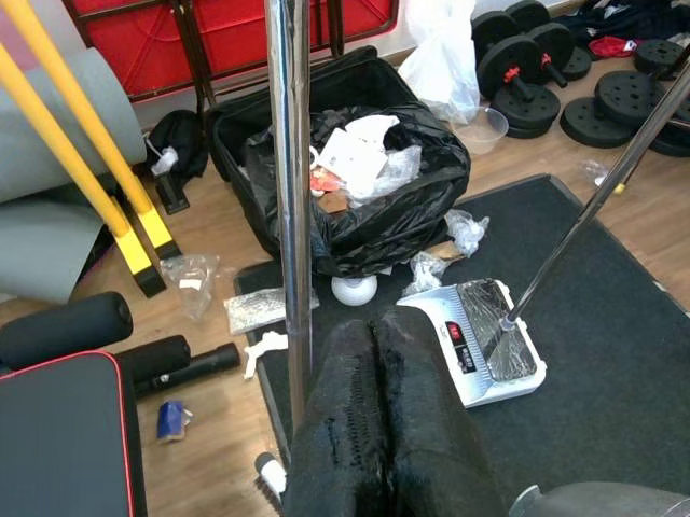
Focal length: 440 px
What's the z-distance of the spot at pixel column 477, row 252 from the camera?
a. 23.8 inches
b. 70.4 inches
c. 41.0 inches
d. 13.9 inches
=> c
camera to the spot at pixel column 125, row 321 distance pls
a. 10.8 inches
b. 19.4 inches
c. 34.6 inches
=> b
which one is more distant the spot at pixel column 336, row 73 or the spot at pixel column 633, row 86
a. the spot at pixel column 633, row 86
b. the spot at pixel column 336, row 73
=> a
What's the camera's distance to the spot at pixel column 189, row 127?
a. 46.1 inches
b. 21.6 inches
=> a
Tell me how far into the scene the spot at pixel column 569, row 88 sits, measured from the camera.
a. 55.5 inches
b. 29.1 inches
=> a
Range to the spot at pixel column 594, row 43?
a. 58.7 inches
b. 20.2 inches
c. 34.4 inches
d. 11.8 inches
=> a
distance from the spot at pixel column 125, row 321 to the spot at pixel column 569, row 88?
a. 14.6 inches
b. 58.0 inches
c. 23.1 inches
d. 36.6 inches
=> b
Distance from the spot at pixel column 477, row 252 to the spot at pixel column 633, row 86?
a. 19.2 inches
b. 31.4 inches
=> b
